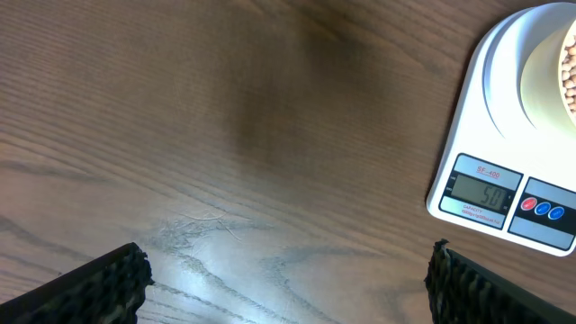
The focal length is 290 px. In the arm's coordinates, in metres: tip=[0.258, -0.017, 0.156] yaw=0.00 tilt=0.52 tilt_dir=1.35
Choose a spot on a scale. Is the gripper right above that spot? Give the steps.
Scale: at (502, 192)
Going straight down, the gripper lands at: (265, 208)
Gap right in the picture ≈ 0.214 m
Gap up in the picture ≈ 0.016 m
Picture right, in the arm's axes = (cos(yaw), sin(yaw)) = (cos(0.00), sin(0.00)) = (1.000, 0.000)
Picture up, in the arm's axes = (-sin(yaw), cos(yaw)) = (0.000, 1.000)
Move = gap right * picture right + gap up * picture up = 0.214 * (1.000, 0.000) + 0.016 * (0.000, 1.000) = (0.214, 0.016) m
Target = tip + move = (0.258, -0.017) + (0.214, 0.016) = (0.472, -0.001) m
Length of the move = sqrt(0.214^2 + 0.016^2) = 0.215 m
Lined up (within 0.02 m)? 0.215 >= 0.02, so no
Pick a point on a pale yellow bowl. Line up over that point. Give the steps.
Pale yellow bowl: at (544, 103)
Going straight down, the gripper lands at: (265, 208)
Gap right in the picture ≈ 0.216 m
Gap up in the picture ≈ 0.088 m
Picture right, in the arm's axes = (cos(yaw), sin(yaw)) = (cos(0.00), sin(0.00)) = (1.000, 0.000)
Picture up, in the arm's axes = (-sin(yaw), cos(yaw)) = (0.000, 1.000)
Move = gap right * picture right + gap up * picture up = 0.216 * (1.000, 0.000) + 0.088 * (0.000, 1.000) = (0.216, 0.088) m
Target = tip + move = (0.258, -0.017) + (0.216, 0.088) = (0.474, 0.071) m
Length of the move = sqrt(0.216^2 + 0.088^2) = 0.233 m
Lined up before the move (within 0.02 m)? 0.233 >= 0.02, so no
